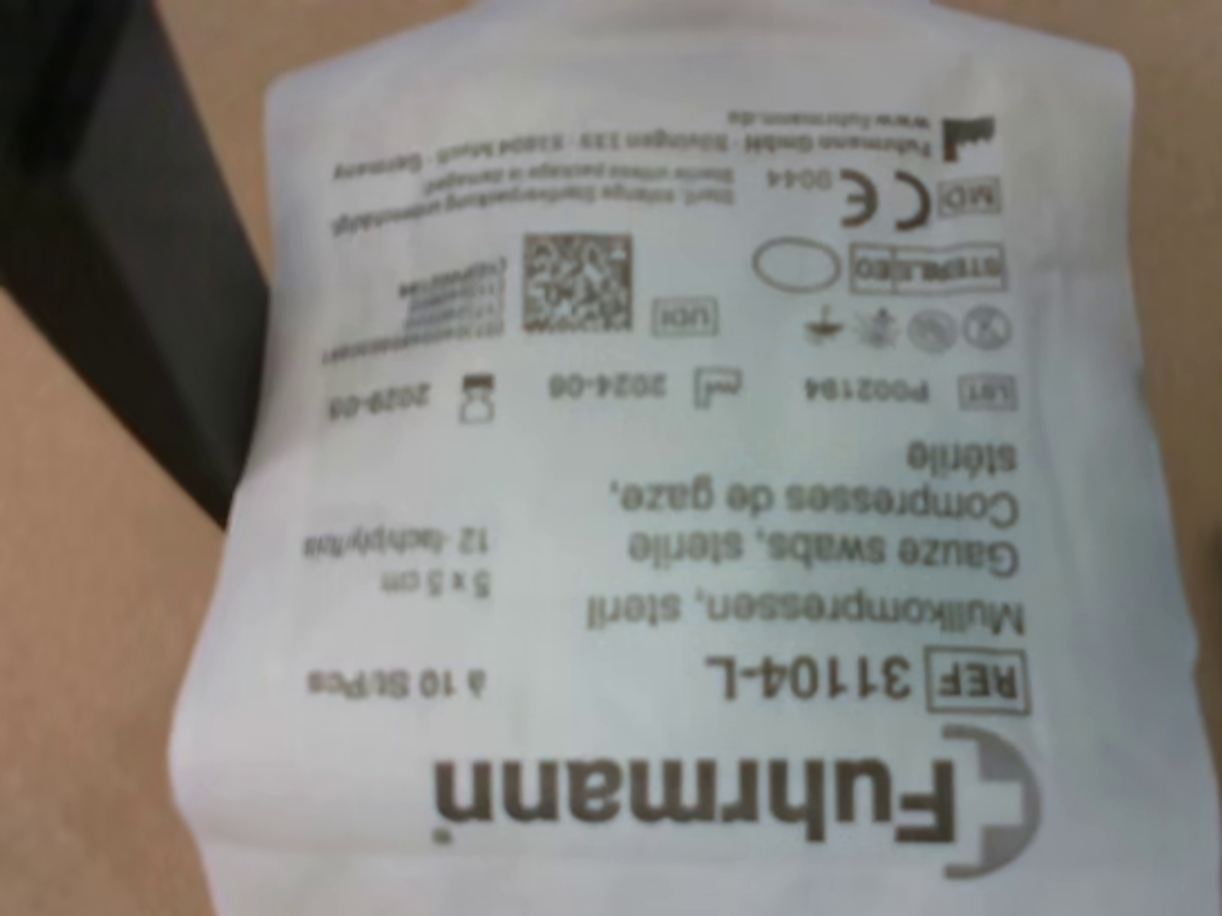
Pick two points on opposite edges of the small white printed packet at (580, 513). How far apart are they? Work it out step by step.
Actual span: about 7.1 cm
Endpoints: (234, 506), (1169, 526)
Apparent span = sqrt((1169 - 234)^2 + (526 - 506)^2) = 935 px
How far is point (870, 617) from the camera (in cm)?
9.5
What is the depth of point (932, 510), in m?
0.099
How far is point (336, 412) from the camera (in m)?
0.104
